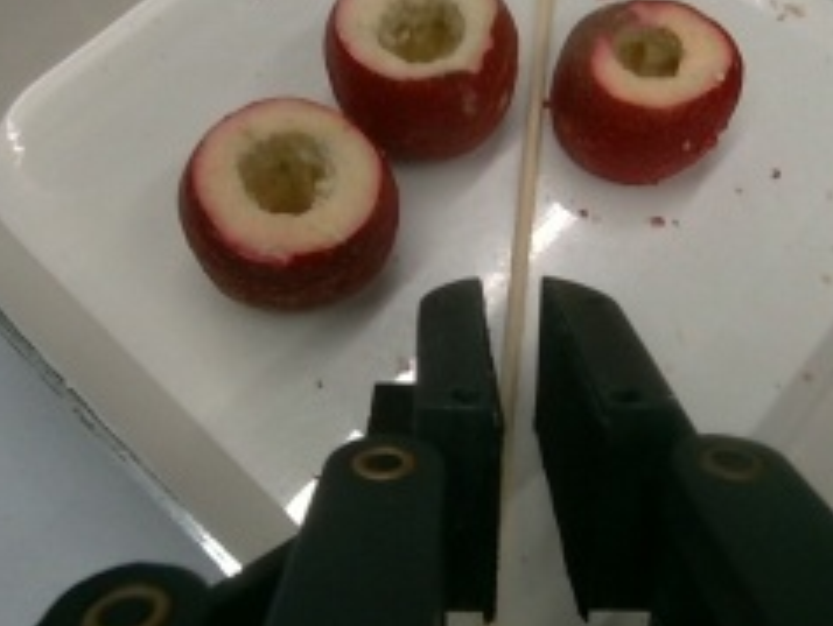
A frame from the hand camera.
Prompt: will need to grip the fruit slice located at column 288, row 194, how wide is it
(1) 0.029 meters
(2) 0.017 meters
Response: 1

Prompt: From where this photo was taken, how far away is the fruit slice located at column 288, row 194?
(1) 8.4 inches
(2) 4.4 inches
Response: 2

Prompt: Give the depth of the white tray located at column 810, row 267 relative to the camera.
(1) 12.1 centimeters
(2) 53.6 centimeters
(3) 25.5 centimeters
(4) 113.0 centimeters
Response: 1

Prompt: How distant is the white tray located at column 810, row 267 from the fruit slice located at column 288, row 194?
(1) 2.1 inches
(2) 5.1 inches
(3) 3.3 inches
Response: 3

